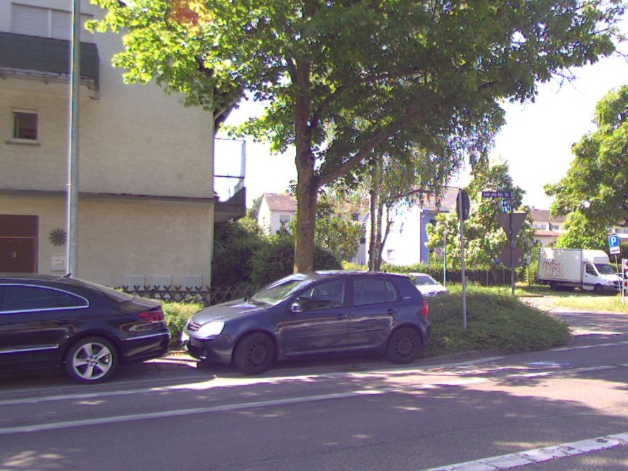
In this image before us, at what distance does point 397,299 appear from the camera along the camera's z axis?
34.1ft

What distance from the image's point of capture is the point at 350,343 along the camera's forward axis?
1007 centimetres

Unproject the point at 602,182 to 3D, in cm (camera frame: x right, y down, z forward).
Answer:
(1264, -225, 2601)

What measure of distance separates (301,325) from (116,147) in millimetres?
10824

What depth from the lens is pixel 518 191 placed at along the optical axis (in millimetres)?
43911

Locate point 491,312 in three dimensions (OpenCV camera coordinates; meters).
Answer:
(3.76, 1.56, 12.80)

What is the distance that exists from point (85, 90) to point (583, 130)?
20158 millimetres

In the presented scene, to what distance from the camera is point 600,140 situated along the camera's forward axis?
988 inches

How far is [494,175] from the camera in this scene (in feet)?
145

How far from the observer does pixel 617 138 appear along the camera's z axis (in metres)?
24.3

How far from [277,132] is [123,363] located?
7941 mm

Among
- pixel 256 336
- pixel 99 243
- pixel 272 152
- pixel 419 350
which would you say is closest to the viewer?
pixel 256 336

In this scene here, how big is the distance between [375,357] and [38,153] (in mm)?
11841

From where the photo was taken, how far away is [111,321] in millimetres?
8846

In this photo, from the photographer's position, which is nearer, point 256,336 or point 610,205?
point 256,336

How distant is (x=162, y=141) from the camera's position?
1869 cm

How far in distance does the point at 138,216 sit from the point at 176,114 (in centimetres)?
303

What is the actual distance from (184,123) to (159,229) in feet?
10.0

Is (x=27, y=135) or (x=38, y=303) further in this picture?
(x=27, y=135)

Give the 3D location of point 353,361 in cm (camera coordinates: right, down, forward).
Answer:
(67, 199, 1022)

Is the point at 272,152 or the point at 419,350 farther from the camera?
the point at 272,152

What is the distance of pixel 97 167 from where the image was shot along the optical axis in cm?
1821

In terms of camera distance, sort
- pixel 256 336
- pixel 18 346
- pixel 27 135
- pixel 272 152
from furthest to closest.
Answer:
pixel 27 135, pixel 272 152, pixel 256 336, pixel 18 346
